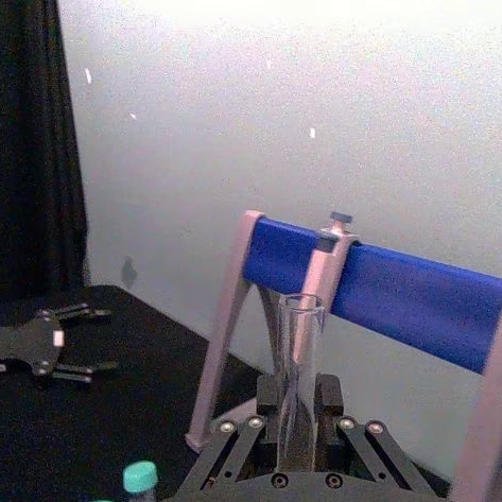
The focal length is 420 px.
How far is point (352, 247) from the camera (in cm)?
36.5
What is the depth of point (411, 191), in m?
0.44
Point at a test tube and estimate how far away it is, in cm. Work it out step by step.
Location: (140, 478)
Endpoints: (123, 485), (155, 485)
Apparent span = 155 − 123 = 32 px
Real span ≈ 2.1 cm
Depth = focal length × real span / apparent span = 420 × 2.1 / 32 = 27.6 cm
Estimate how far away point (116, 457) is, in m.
0.46
